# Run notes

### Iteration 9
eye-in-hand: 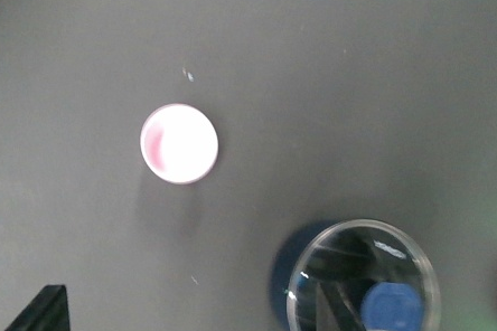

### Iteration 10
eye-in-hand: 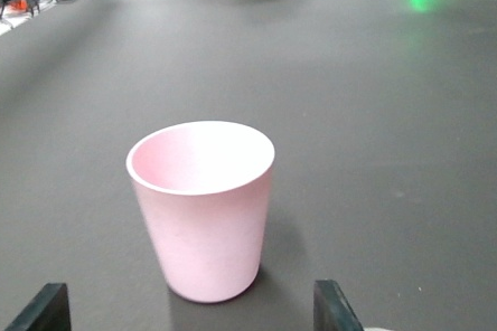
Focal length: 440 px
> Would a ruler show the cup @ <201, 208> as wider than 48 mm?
yes
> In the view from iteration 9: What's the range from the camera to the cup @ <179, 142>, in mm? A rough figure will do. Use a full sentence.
The distance between the camera and the cup @ <179, 142> comes out to 442 mm.
